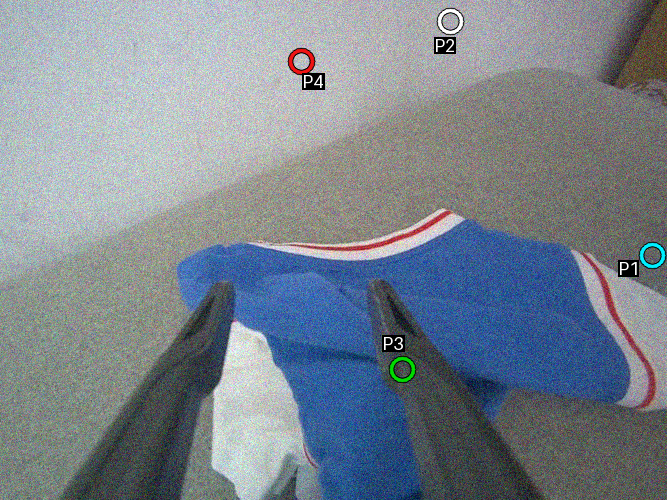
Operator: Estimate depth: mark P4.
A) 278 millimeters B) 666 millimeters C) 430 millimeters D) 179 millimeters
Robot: C) 430 millimeters
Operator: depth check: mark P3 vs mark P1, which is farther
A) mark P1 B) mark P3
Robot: A) mark P1
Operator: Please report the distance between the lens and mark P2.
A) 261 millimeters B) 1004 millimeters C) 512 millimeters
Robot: C) 512 millimeters
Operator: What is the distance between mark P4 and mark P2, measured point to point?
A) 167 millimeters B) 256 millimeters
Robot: B) 256 millimeters
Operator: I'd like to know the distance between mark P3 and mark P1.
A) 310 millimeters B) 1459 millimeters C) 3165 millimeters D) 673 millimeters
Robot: A) 310 millimeters
